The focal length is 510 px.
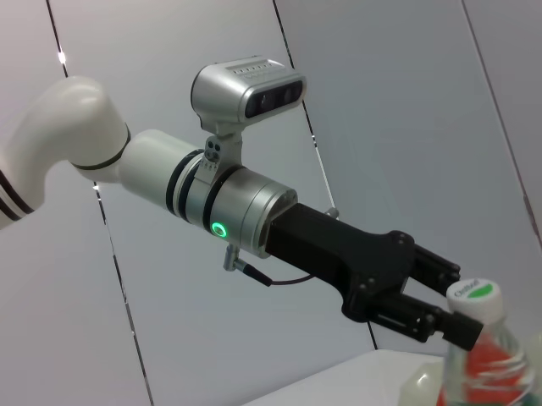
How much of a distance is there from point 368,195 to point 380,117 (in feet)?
0.46

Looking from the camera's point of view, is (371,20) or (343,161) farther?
(343,161)

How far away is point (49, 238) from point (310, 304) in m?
0.45

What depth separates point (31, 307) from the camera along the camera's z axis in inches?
30.41

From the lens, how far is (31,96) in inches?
32.30

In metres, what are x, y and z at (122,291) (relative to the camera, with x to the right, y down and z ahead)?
(-0.246, 0.139, 0.822)

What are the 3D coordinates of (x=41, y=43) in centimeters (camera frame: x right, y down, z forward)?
(-38.0, -26.1, 84.0)

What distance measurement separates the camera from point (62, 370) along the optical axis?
0.77m

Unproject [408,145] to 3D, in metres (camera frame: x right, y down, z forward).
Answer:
(0.194, -0.086, 0.757)

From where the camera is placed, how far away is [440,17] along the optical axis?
2.156 feet

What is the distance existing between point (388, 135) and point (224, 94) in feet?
1.63

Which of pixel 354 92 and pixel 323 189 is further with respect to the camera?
pixel 323 189

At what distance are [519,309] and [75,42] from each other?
2.573 feet

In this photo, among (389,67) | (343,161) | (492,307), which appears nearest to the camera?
(492,307)

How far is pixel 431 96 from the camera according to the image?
69.7 centimetres

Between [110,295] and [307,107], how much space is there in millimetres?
486

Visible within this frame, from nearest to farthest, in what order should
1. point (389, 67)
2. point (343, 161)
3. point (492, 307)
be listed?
point (492, 307) < point (389, 67) < point (343, 161)

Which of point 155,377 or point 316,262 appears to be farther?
point 155,377

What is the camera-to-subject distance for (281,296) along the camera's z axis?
0.91 m

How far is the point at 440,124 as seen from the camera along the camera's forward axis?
69.3 cm

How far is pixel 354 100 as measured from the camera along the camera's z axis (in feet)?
2.77

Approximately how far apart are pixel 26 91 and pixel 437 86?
623 mm

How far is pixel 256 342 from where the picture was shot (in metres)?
0.88
